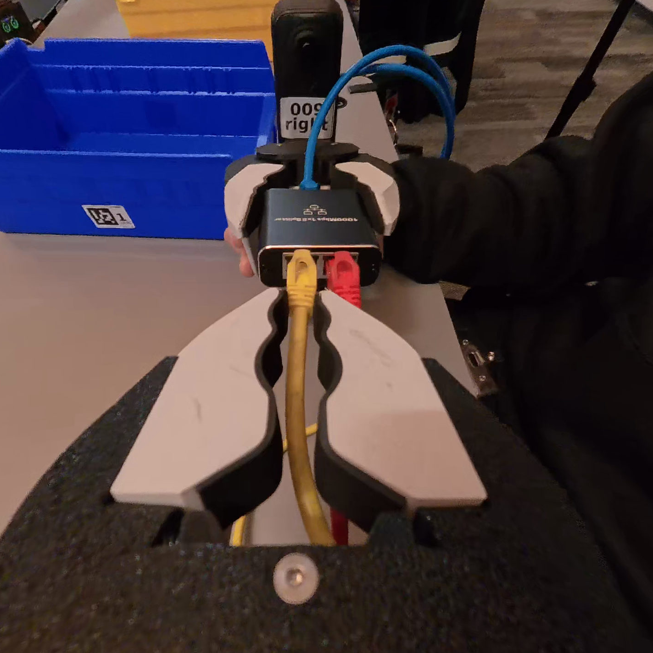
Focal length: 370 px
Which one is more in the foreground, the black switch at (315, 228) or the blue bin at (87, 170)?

the black switch

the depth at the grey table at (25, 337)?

30.1 cm

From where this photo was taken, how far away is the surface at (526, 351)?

36.0 cm

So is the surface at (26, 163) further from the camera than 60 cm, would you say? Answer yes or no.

no

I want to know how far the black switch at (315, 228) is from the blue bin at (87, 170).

25.0 cm

